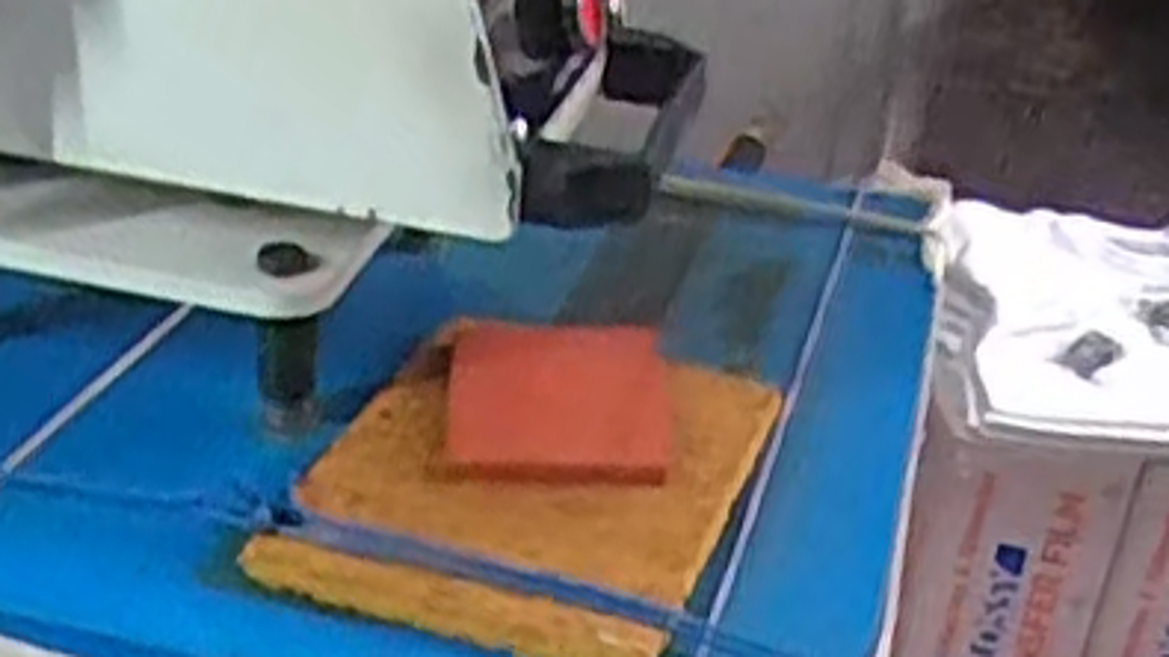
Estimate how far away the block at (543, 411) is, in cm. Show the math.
Edges: (444, 401), (672, 402)
Actual span: about 8.6 cm
Span in pixels = sqrt((672 - 444)^2 + (402 - 401)^2) = 228 px
Focal length: about 1670 px
Distance from the camera = focal length * actual span / span in pixels = 1670 * 8.6 / 228 = 63.0 cm
